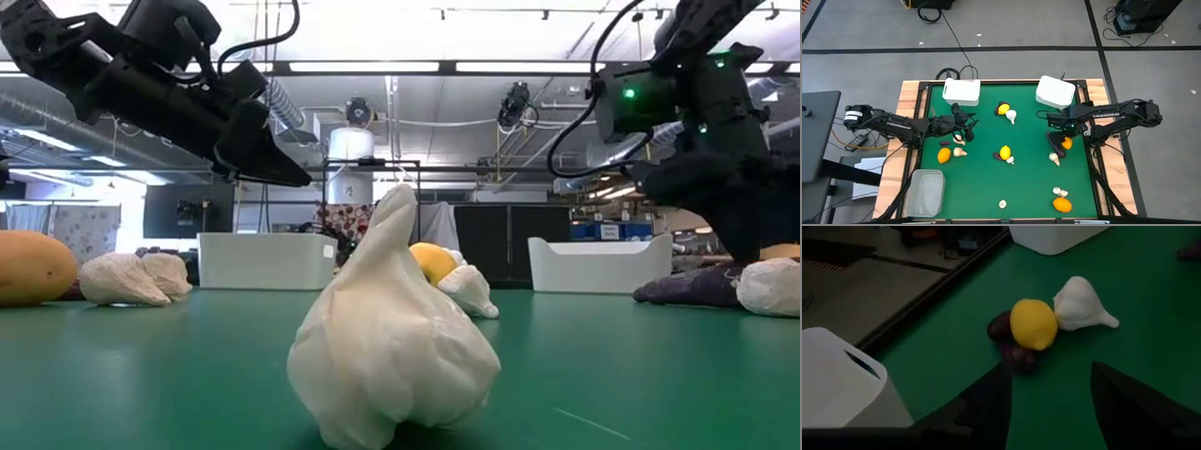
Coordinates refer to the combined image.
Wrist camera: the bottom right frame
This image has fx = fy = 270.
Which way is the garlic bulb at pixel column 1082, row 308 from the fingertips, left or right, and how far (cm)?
4.5 cm to the right

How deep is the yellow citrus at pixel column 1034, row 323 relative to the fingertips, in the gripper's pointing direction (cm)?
16.5 cm

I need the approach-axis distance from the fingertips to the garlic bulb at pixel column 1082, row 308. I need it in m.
0.181 m

